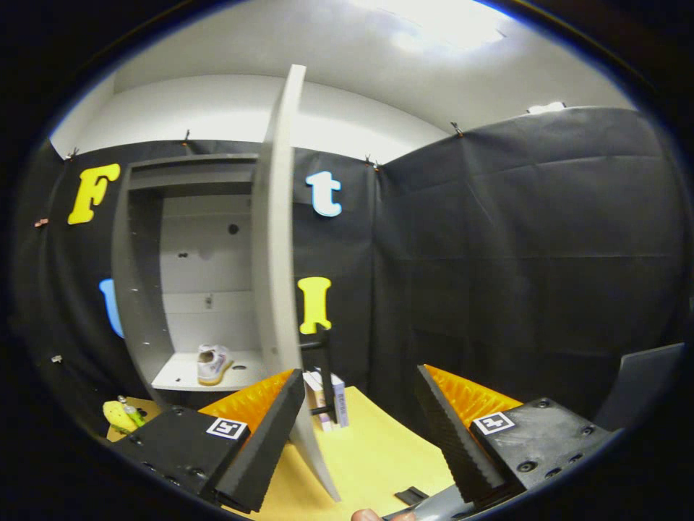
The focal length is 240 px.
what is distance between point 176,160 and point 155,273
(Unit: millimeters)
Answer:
405 mm.
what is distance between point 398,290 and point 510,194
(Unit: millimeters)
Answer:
627 mm.
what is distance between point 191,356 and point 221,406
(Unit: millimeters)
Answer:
729 mm.
